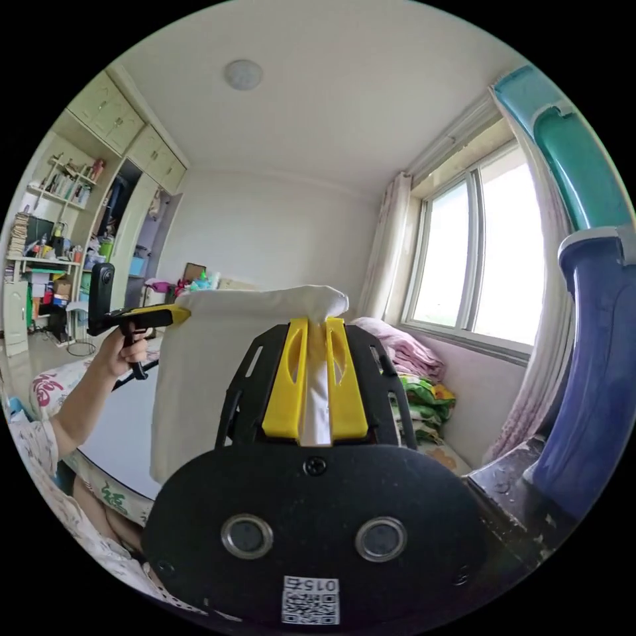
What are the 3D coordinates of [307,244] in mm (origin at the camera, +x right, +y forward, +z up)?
(-142, 2978, 1322)

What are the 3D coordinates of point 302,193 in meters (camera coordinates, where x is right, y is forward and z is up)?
(-0.245, 2.868, 2.290)

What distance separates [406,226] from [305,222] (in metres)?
1.640

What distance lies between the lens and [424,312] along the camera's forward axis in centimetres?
219.5

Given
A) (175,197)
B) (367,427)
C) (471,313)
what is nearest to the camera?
(367,427)

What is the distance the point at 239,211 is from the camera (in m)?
2.760

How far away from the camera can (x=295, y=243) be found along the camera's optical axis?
295.4 cm

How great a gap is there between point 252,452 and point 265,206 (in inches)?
139.79

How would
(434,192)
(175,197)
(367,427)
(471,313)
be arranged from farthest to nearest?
(175,197) → (434,192) → (471,313) → (367,427)

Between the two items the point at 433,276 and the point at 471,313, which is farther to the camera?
the point at 433,276

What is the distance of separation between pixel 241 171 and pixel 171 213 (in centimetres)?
153.2

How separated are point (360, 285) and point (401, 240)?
106.9 cm

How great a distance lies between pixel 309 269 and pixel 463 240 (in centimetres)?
226.5

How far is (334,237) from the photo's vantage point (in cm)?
301.8

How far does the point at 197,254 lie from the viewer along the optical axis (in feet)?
8.975

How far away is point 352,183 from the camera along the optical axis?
9.089 ft

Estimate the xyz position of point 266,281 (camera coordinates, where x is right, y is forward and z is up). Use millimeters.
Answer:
(-807, 2954, 687)

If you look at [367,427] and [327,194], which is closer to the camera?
[367,427]

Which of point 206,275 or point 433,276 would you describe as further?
point 206,275

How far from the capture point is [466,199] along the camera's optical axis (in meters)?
1.438

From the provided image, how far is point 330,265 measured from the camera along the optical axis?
306.5cm

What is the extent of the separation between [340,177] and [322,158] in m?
0.537

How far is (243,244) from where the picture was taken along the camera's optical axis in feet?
9.327
